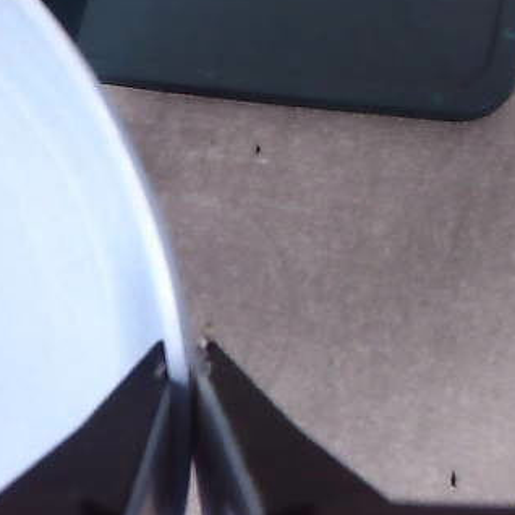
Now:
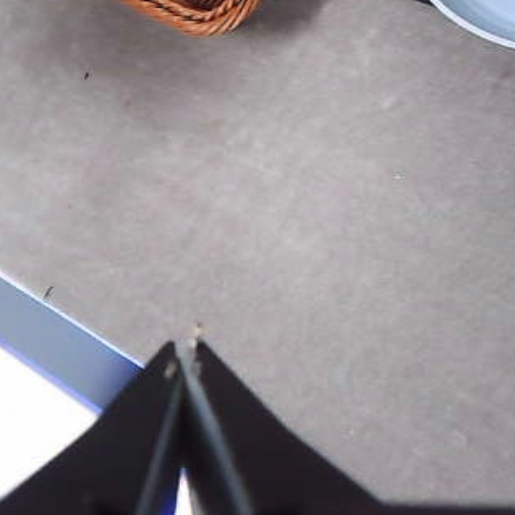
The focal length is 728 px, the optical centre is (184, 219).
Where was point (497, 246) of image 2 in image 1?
[248, 347]
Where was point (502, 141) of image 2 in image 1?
[225, 221]
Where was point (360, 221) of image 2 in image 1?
hidden
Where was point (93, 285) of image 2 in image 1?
out of view
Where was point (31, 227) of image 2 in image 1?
out of view
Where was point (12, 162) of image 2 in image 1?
out of view
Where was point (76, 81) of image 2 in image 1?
out of view
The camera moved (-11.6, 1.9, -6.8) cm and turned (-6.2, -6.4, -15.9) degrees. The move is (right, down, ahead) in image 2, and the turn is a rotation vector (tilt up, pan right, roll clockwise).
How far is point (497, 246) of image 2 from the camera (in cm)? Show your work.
Match in image 1: (248, 347)
Lens distortion: small
Without the rotation = (248, 347) rotated by (6.2, 6.4, 15.9) degrees = (302, 293)
Shift in x = 302 - 497 = -195 px
Pixels from centre = 302 - 184 = 118 px
Depth = (focal length × move right - pixels from centre × move ahead) / shift = (728 × (-11.6) - 118 × (-6.8)) / (-195) = (-8444.8 - (-802.4)) / (-195) = -7642.4 / (-195) = 39.2 cm
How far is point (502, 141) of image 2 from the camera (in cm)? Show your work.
Match in image 1: (225, 221)
Lens distortion: small
Without the rotation = (225, 221) rotated by (6.2, 6.4, 15.9) degrees = (316, 165)
Shift in x = 316 - 502 = -186 px
Pixels from centre = 316 - 184 = 132 px
Depth = (focal length × move right - pixels from centre × move ahead) / shift = (728 × (-11.6) - 132 × (-6.8)) / (-186) = (-8444.8 - (-897.6)) / (-186) = -7547.2 / (-186) = 40.6 cm
